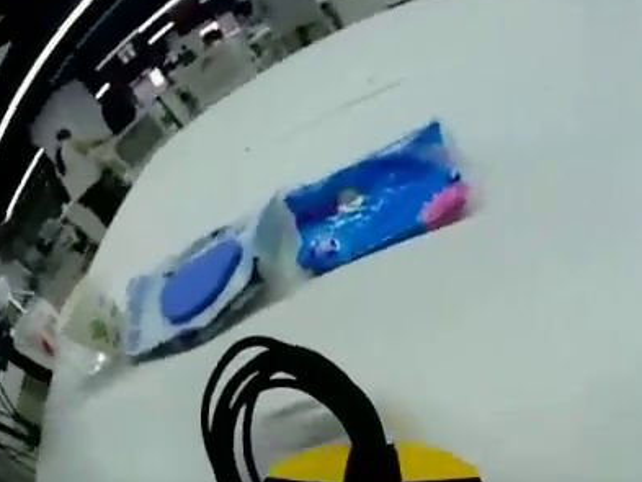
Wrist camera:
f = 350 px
Operator: If the photo were rotated 180 degrees, would the blue disc at (201, 280) be to the right or left of the blue tissue pack at (404, 190)?
Robot: right
Operator: Suppose the image is a map with north at the top. Is the blue disc at (201, 280) north of the blue tissue pack at (404, 190)?
Robot: no
Operator: Would moving the blue disc at (201, 280) a bit to the right, as the camera sees it, bring it sideways closer to the blue tissue pack at (404, 190)?
Robot: yes
